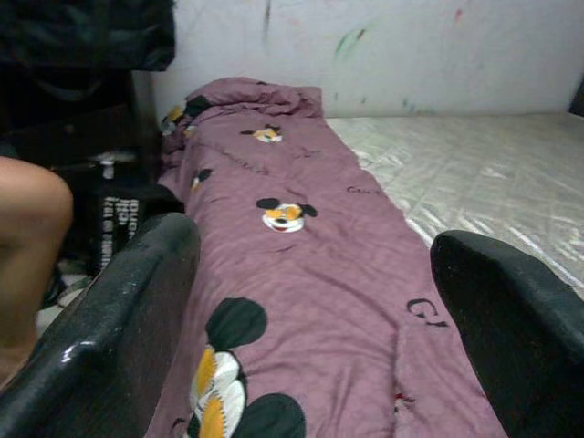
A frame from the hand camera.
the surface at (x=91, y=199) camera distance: 39.6 inches
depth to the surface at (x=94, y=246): 40.0 inches
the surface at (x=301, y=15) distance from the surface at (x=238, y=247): 38.1 inches
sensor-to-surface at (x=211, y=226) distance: 30.2 inches
